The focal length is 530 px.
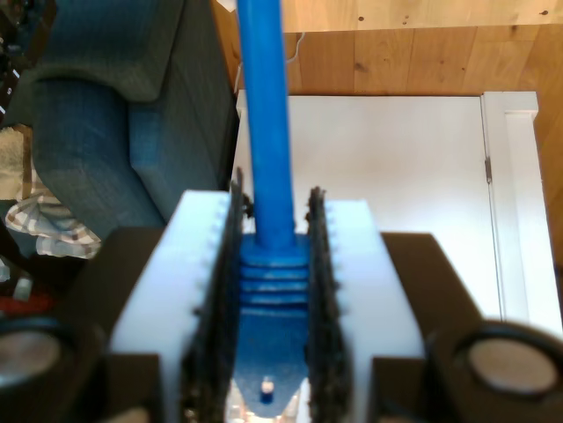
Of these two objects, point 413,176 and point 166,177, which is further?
point 413,176

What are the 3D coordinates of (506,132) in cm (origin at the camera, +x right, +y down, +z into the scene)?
(76.4, -26.9, 189.0)

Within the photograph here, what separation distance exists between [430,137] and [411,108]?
0.142 meters

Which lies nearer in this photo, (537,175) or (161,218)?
(161,218)

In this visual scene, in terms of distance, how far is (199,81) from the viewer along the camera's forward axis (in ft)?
5.010

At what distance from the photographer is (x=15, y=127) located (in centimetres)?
165.9

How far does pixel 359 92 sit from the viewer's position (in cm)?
202.0

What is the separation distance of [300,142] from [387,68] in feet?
1.320

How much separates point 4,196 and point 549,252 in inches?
66.43

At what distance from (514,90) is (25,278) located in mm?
2603

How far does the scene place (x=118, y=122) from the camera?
1.190m

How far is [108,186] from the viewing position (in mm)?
1135

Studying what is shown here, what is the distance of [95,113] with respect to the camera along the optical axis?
3.751 ft

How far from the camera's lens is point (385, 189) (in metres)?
1.846

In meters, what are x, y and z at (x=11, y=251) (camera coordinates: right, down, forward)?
(-1.350, 0.205, 2.642)

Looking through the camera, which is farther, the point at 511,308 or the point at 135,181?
the point at 511,308

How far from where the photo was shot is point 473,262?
5.549ft

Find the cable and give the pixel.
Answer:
[297, 46]
